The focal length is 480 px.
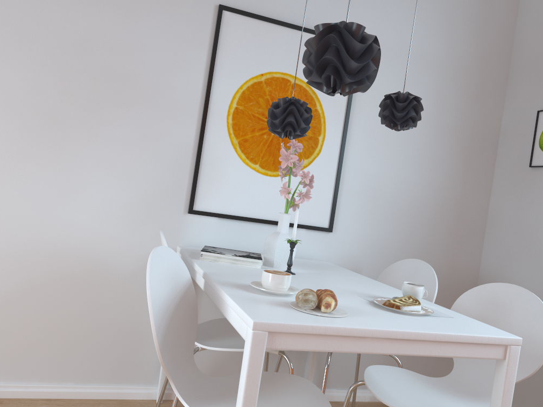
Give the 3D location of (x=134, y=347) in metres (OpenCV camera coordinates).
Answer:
(-0.67, 0.70, 2.32)

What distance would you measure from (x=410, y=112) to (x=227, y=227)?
42.0 inches

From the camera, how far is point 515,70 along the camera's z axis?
2934 millimetres

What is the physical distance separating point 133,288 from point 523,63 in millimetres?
2579

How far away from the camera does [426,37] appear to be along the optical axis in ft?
9.09

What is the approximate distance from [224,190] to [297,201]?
0.49 metres

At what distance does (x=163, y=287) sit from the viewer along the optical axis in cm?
144

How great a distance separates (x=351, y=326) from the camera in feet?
4.07

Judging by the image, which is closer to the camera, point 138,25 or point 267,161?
point 138,25

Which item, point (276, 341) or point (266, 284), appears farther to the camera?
point (266, 284)

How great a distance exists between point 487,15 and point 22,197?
2777mm

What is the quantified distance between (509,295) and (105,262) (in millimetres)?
1766

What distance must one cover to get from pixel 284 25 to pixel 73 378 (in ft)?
6.68

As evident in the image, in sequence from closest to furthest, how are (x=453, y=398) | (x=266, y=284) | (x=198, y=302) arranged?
(x=266, y=284), (x=453, y=398), (x=198, y=302)

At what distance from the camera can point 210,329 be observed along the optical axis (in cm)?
215

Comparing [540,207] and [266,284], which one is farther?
[540,207]

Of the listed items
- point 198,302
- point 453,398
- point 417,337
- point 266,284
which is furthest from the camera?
point 198,302

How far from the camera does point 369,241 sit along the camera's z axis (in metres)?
2.72

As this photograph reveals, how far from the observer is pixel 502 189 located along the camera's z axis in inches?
114

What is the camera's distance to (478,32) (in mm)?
2888

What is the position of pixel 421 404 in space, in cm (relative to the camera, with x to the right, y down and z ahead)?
(50, 67, 162)

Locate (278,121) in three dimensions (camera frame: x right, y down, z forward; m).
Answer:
(0.03, -0.30, 1.74)

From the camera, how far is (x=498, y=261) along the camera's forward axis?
9.41ft
